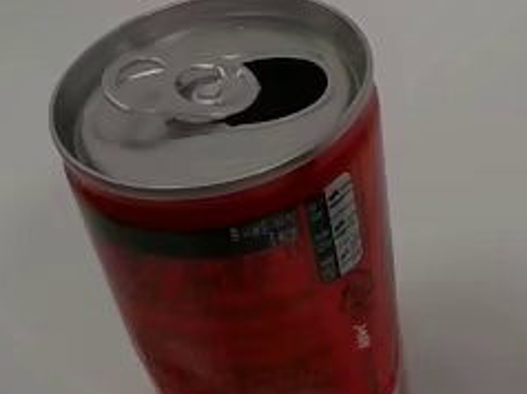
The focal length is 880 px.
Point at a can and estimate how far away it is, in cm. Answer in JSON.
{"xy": [235, 198], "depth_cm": 12.3}
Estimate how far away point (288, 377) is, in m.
0.148
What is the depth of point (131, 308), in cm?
14.7
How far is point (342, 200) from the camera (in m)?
0.132
